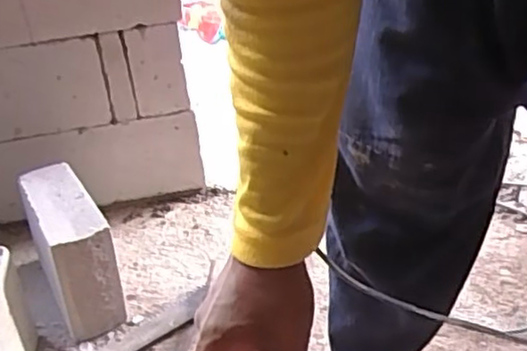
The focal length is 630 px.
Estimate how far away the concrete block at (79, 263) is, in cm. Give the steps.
Endpoints: (48, 165), (106, 333)
True span ~ 32.4 cm
Span in pixels = sqrt((106 - 48)**2 + (333 - 165)**2) = 178 px
Distance from the camera = focal length * true span / span in pixels = 630 * 32.4 / 178 = 114.7 cm
